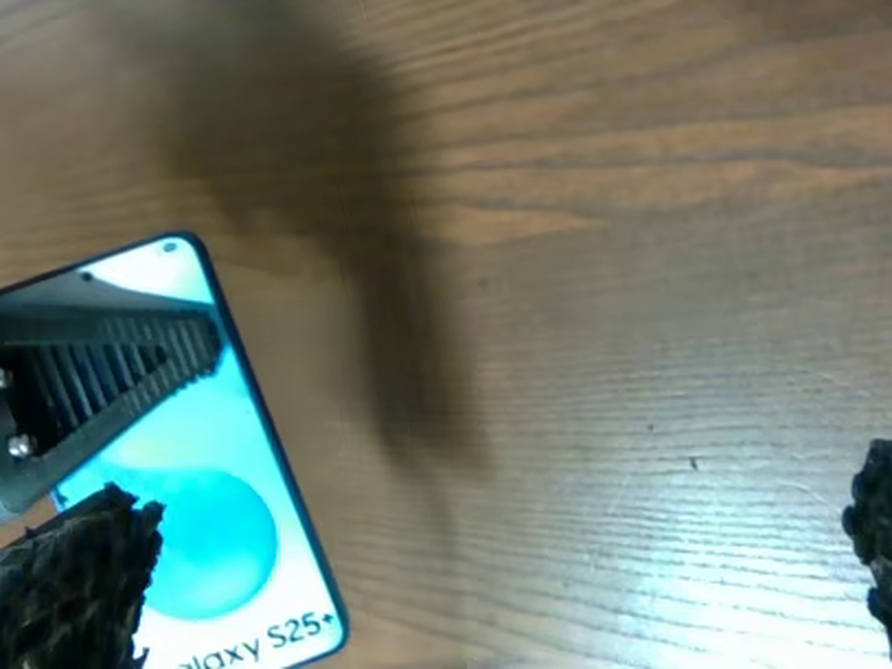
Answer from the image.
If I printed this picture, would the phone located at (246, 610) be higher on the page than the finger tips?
No
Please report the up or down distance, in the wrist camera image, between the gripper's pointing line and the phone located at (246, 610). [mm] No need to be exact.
135 millimetres down
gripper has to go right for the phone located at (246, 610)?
No
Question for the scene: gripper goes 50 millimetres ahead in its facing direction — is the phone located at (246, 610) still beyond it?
Yes
